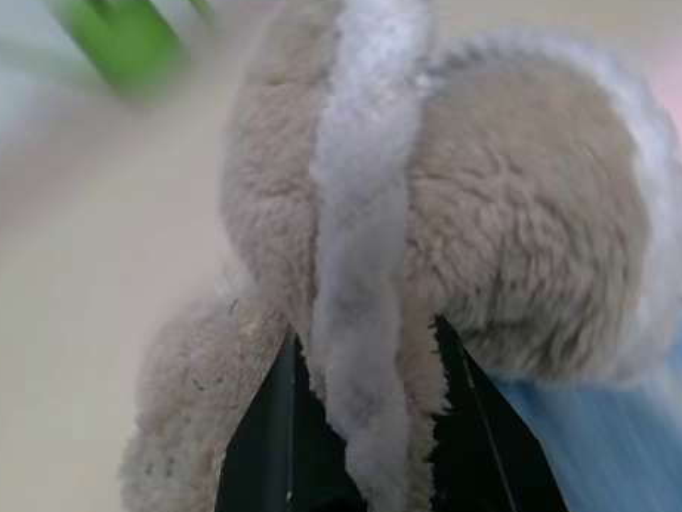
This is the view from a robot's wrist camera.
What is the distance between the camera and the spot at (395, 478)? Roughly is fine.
about 60 millimetres
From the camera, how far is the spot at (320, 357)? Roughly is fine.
about 64 millimetres
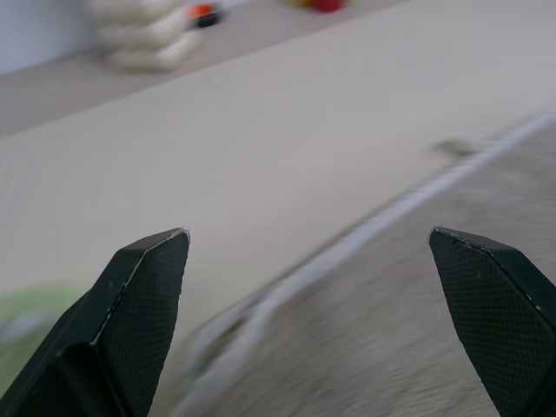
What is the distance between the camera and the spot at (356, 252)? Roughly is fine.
about 185 millimetres
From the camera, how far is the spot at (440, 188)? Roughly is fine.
about 208 millimetres
